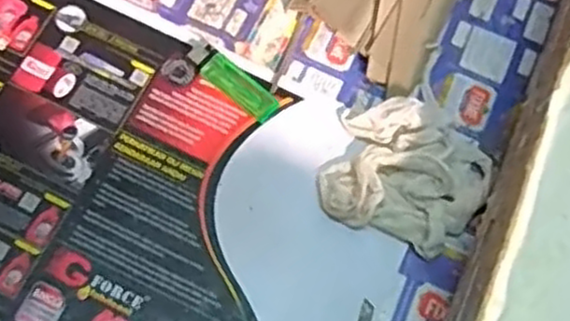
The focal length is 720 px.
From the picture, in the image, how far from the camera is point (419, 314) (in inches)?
20.79

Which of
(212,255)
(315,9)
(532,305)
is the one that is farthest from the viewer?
(315,9)

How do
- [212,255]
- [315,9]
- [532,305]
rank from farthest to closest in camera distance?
[315,9], [212,255], [532,305]

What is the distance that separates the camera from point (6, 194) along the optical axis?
51.8cm

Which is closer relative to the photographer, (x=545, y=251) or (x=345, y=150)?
(x=545, y=251)

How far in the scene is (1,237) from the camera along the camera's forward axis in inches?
19.86

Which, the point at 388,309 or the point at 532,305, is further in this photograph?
the point at 388,309

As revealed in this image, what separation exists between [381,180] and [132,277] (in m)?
0.20

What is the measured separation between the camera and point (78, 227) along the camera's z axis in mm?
513

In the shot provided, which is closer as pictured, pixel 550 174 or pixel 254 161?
pixel 550 174

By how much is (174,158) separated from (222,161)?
38 millimetres

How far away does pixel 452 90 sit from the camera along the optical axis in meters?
0.60

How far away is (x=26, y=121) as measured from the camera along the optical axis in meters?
0.54

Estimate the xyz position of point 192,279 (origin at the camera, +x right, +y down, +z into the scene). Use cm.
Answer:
(-6.6, 8.6, 51.3)

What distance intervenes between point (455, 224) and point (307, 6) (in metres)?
0.21

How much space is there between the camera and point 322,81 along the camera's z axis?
23.22 inches

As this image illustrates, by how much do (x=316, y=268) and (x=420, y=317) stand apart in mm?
82

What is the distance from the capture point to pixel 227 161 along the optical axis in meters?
0.55

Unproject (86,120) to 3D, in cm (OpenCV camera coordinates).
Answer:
(-15.3, -3.1, 54.8)

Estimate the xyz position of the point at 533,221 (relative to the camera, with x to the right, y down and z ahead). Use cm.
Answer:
(15.1, 3.8, 45.3)

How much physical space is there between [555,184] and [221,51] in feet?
0.89

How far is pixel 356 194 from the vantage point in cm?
53.9

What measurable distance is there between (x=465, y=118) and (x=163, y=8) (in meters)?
0.26
